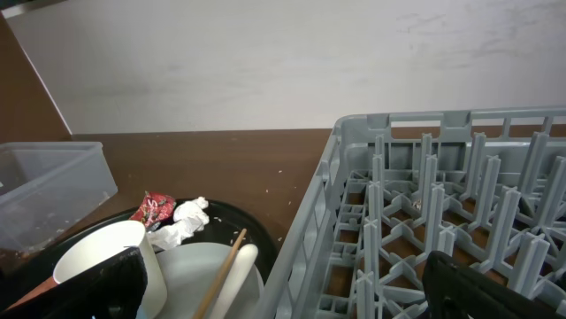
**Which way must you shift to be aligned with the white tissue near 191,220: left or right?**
left

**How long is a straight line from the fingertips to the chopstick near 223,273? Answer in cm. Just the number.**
21.7

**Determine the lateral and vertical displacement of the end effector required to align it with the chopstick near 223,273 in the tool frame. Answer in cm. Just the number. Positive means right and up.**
(-5.8, -15.3)

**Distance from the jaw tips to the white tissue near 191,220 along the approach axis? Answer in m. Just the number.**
0.242

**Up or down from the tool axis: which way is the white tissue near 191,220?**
down

